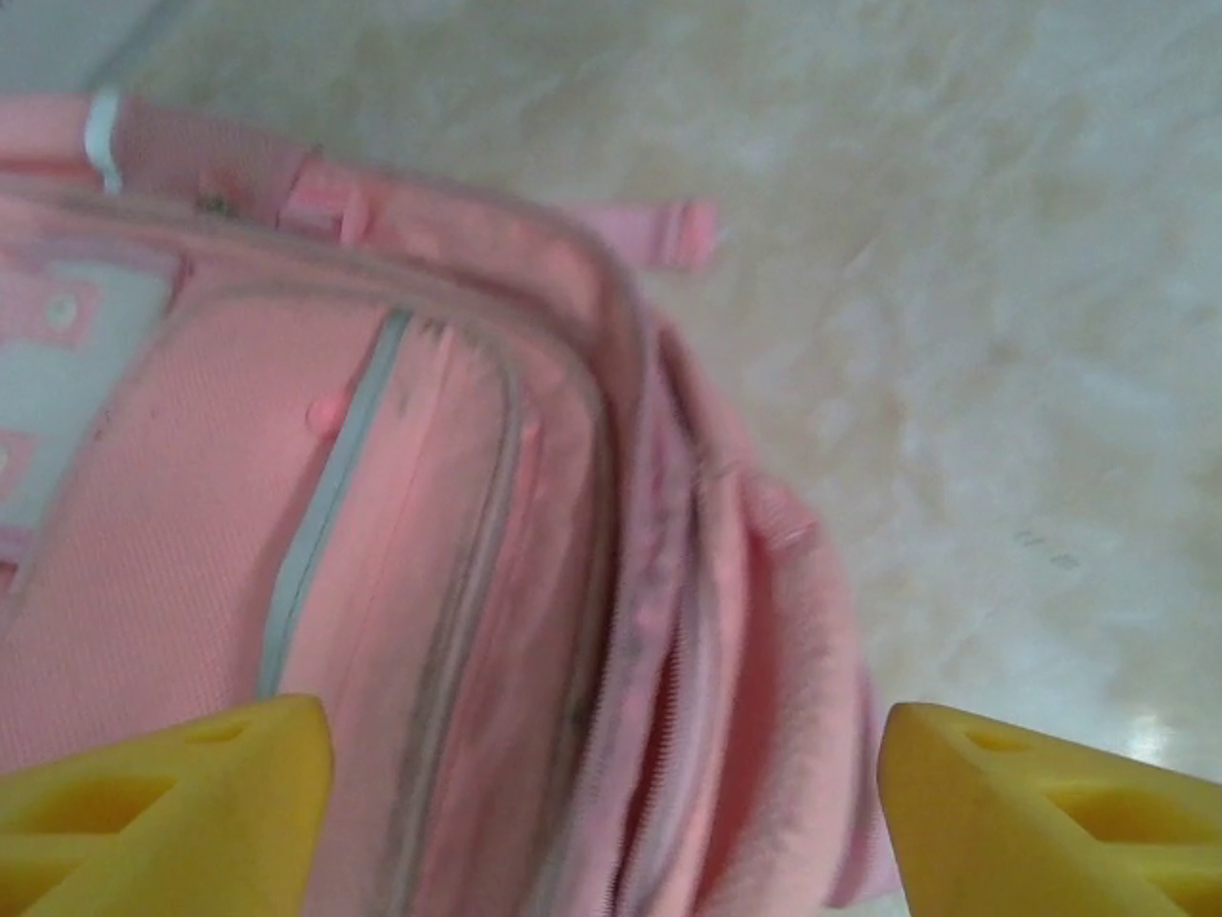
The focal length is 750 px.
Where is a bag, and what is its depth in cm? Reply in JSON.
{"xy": [358, 438], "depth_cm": 22.1}
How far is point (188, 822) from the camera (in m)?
0.06
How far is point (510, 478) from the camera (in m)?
0.22
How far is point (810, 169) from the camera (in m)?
0.33
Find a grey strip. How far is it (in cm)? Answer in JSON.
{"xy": [312, 535], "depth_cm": 21.2}
